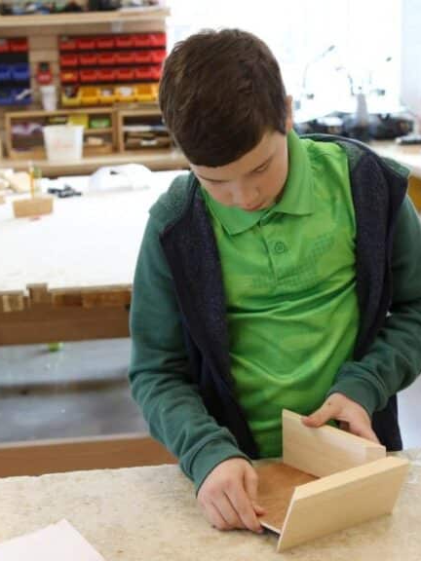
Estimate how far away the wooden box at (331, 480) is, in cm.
97.6
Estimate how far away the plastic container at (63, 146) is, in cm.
473.0
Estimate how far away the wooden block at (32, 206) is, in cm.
291.0
